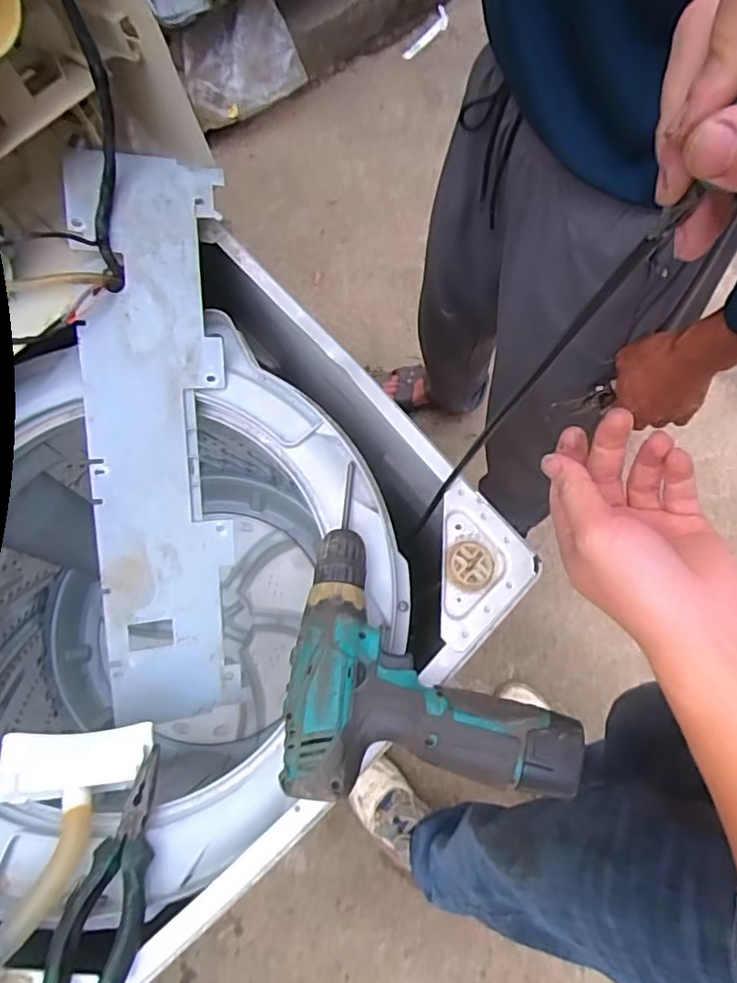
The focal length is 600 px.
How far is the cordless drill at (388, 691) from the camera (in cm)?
43.7
